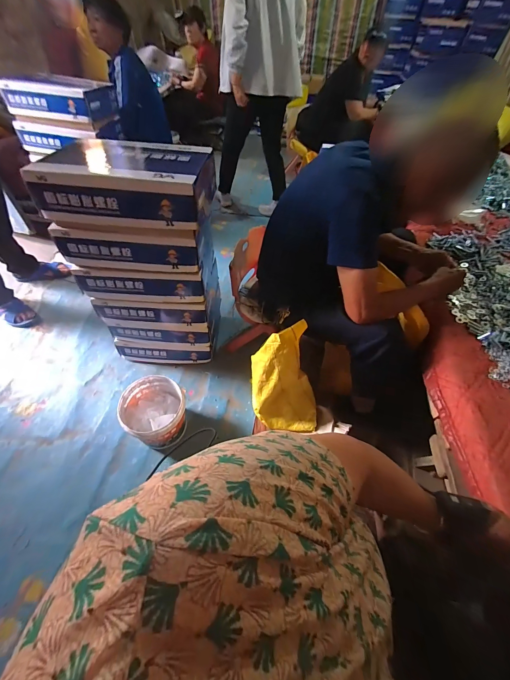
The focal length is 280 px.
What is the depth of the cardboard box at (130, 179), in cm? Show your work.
Edges: (22, 176), (215, 190)
Physical size ≈ 53.0 cm
Size in pixels = √((215 − 22)² + (190 − 176)²) = 194 px
Distance = focal length × physical size / size in pixels = 280 × 53.0 / 194 = 76.5 cm
